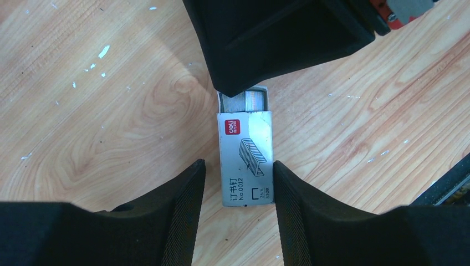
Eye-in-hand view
Q1. Camera-to-box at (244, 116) range? [mm] Tell me briefly.
A1. The box sits about 130 mm away.

Q2. Sideways adjustment for the box? [mm] Tell me briefly.
A2. Looks like 3 mm to the right.

